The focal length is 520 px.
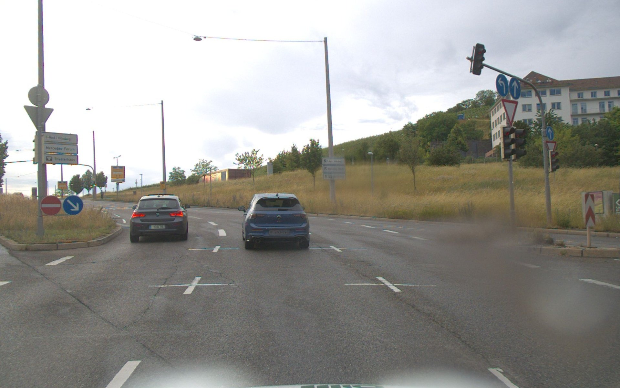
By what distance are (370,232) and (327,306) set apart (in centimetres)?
1289

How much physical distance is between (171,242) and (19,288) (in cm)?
750

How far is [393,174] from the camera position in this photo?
2454 inches

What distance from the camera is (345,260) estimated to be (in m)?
11.8

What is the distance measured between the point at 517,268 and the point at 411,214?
17835mm

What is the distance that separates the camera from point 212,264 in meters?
11.6

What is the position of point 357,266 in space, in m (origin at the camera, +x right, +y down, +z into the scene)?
(0.88, 1.49, 10.75)

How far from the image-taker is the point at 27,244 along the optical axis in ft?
48.1

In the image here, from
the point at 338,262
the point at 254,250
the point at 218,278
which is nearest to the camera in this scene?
the point at 218,278

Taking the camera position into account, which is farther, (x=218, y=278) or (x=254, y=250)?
(x=254, y=250)

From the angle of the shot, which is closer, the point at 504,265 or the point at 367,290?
the point at 367,290

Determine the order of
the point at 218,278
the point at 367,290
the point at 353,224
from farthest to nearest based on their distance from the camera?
the point at 353,224 → the point at 218,278 → the point at 367,290

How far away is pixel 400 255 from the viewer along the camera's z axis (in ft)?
40.6

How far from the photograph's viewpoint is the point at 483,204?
2758 centimetres

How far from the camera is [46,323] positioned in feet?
21.1

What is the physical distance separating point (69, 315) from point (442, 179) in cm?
4877

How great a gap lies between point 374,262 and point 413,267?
1.10 m

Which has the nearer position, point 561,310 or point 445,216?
point 561,310

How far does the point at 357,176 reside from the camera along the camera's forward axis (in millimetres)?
65757

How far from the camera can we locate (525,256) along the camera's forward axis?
472 inches

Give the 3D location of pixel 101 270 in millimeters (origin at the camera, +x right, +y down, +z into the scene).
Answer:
(-4367, 1558, 10685)

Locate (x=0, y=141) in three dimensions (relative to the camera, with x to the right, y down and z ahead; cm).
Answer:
(-3614, -545, 5993)

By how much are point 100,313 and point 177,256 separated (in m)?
5.69
